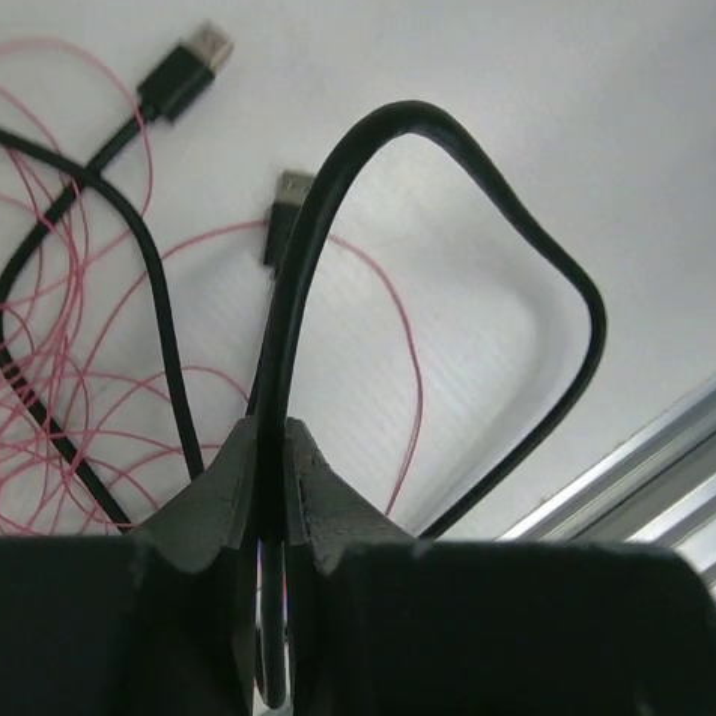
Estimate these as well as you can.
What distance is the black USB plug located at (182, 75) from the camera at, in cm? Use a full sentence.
In this image, the depth of the black USB plug located at (182, 75) is roughly 22.4 centimetres.
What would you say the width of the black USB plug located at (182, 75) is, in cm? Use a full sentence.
A grasp on the black USB plug located at (182, 75) requires a jaw opening of about 1.9 centimetres.
